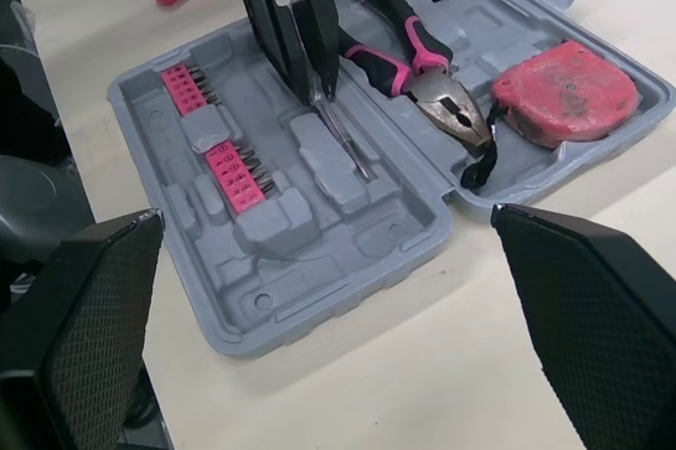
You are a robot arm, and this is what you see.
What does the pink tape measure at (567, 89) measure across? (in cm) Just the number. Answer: 6.0
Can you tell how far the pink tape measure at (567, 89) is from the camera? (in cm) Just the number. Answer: 23.6
